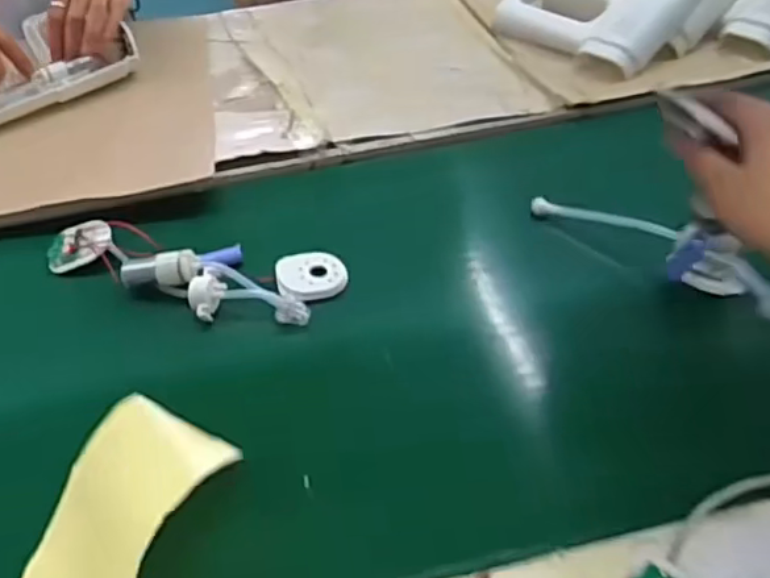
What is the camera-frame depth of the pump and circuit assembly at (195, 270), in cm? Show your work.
Edges: (48, 255), (335, 296)
Physical size across the line of sight ~ 24.0 cm
Size in the image = sqrt((335 - 48)**2 + (296 - 255)**2) = 290 px
Focal length ~ 750 px
Distance from the camera = focal length * physical size / size in the image = 750 * 24.0 / 290 = 62.1 cm
